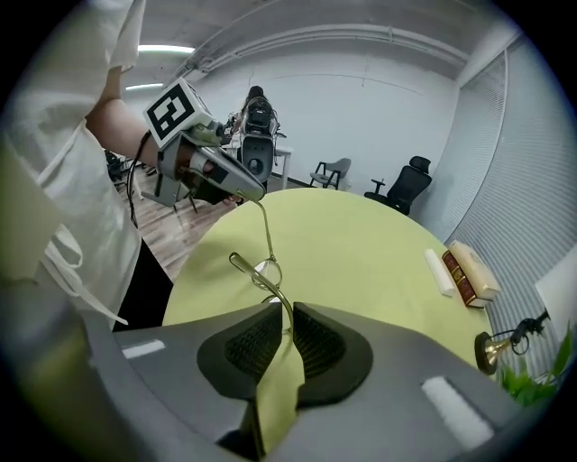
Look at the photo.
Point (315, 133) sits 2.1 m from the camera.
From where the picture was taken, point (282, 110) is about 2.2 m away.
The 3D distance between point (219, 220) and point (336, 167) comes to 2.1 m.
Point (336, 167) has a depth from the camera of 1.9 m.
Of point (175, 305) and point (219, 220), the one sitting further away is point (219, 220).
